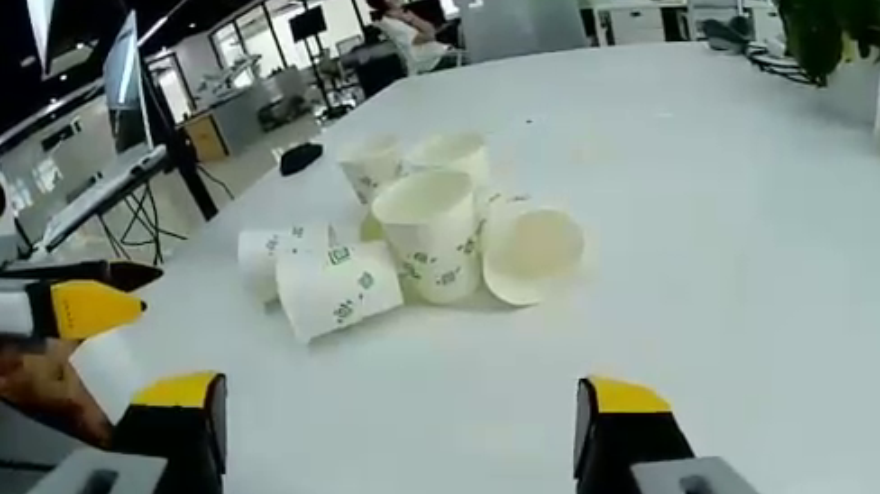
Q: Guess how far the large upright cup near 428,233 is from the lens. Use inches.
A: 9.6
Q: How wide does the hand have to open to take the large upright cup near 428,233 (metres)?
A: 0.065
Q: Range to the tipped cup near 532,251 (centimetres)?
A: 24.1
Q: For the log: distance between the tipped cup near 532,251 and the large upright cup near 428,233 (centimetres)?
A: 7.2
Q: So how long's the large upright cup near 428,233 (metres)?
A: 0.107
